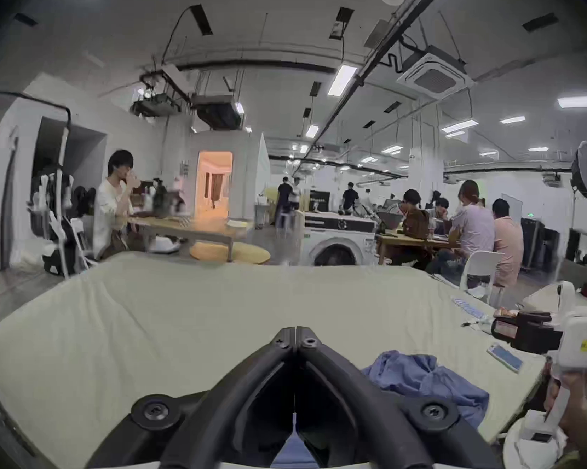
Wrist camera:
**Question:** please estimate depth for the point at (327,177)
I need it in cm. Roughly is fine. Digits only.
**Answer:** 786

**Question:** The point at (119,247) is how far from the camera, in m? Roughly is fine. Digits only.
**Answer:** 1.11

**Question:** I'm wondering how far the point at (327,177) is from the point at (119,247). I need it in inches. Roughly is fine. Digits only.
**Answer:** 300

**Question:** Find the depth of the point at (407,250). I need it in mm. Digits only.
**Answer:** 2168

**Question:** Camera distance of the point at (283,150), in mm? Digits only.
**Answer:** 7981

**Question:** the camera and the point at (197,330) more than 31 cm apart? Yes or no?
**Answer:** Yes

